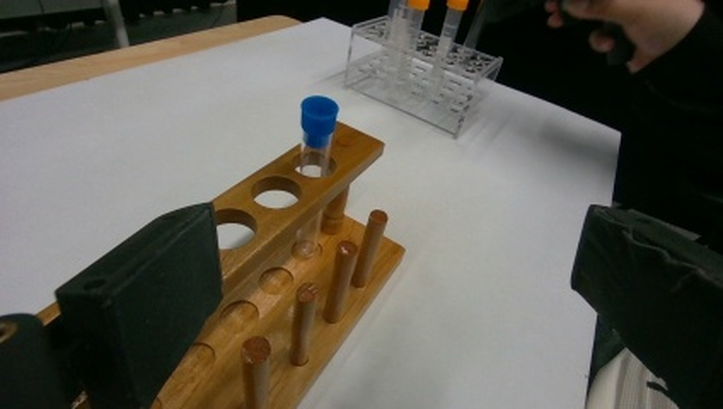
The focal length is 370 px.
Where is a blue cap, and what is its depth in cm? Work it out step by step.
Pixel: (319, 108)
Edge pixels: (320, 96), (320, 147)
Apparent span = 147 - 96 = 51 px
Actual span ≈ 2.2 cm
Depth = focal length · actual span / apparent span = 370 · 2.2 / 51 = 16.0 cm
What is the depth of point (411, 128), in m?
0.405
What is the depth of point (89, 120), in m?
0.326
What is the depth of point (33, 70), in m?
0.408
